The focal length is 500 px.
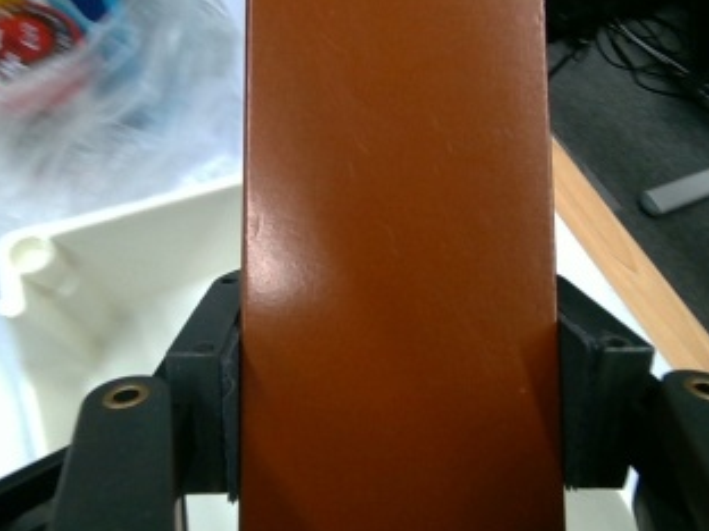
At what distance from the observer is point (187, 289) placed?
278 millimetres

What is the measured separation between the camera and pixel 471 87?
0.080 metres

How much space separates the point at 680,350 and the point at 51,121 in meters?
0.412

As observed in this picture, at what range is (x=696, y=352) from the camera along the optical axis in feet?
1.158

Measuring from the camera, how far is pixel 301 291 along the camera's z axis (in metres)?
0.076

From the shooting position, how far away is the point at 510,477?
75 mm

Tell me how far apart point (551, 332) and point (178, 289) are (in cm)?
23.8

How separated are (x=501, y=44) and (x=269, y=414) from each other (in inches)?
2.73

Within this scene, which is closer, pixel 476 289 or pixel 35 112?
pixel 476 289

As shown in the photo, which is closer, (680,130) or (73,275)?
(73,275)

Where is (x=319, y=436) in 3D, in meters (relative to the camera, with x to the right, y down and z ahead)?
(-0.005, 0.026, 0.075)

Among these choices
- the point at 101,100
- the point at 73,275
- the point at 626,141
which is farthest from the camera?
the point at 626,141

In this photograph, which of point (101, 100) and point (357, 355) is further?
point (101, 100)

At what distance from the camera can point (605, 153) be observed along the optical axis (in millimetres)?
1396

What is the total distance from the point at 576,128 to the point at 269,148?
1.533m

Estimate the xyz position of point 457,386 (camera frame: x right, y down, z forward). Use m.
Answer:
(0.016, 0.019, 0.076)

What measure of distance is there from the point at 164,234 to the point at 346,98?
0.576 feet

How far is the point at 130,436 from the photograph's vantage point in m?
0.057

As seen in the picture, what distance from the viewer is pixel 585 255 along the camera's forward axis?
349 mm

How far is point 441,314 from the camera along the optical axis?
77 mm

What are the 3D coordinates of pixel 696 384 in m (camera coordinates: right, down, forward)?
(0.045, 0.016, 0.065)

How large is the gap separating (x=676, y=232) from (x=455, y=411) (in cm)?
149.6

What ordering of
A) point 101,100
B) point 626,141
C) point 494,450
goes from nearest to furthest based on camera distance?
point 494,450
point 101,100
point 626,141
